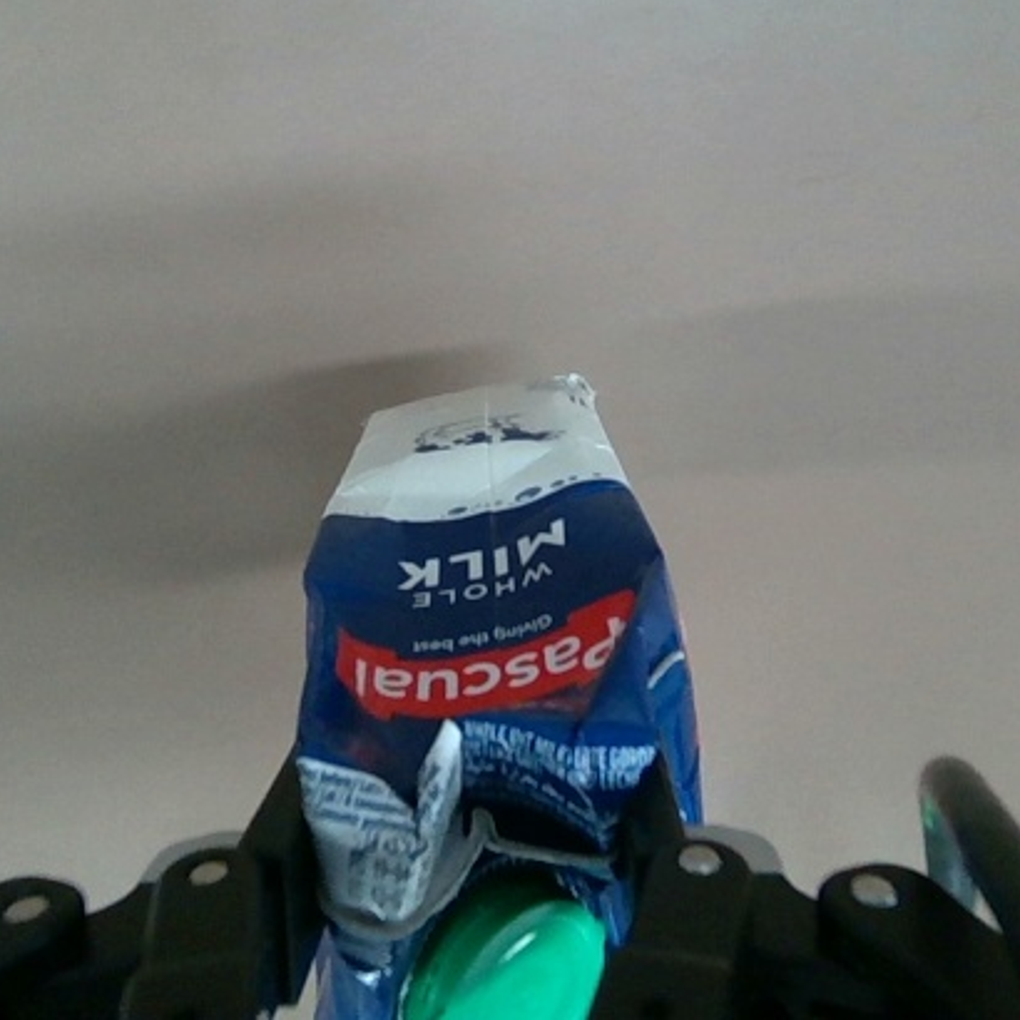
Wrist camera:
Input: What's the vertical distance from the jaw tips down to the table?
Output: 11.7 inches.
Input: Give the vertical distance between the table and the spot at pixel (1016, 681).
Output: 0.0 inches.
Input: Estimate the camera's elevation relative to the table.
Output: 16.9 inches.
